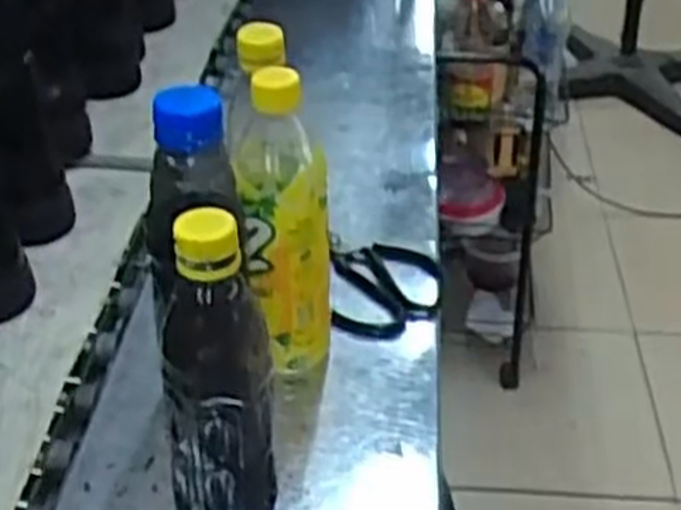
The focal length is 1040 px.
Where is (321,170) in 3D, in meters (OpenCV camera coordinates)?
(-0.012, -0.053, 0.651)

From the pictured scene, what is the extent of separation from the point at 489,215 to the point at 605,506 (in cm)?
45.8

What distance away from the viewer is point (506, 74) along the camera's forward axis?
1475mm

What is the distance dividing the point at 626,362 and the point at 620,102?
2.803 feet

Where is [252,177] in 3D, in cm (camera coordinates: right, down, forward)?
(-5.4, -4.8, 63.7)

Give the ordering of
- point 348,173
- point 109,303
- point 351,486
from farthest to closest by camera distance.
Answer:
1. point 348,173
2. point 109,303
3. point 351,486

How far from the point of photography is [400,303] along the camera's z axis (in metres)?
0.768

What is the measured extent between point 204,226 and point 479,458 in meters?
1.182

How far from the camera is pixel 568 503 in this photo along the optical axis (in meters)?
1.550

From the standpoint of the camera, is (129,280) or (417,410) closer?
(417,410)

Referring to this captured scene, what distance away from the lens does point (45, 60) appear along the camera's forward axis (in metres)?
1.094

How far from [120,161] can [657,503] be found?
964 mm

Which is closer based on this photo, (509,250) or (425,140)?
(425,140)

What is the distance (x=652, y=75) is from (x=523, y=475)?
133.5 cm

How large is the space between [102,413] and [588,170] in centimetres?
173.3

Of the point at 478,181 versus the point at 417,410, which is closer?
the point at 417,410

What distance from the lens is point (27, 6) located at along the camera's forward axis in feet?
3.404

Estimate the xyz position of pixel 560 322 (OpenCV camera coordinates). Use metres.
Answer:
(0.385, 0.119, 1.853)

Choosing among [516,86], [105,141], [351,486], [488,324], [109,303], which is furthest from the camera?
[488,324]

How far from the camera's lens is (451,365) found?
169.8 cm

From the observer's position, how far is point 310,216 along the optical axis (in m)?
0.659

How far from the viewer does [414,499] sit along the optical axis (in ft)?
2.107

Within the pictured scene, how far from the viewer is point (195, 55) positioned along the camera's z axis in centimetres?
130.1
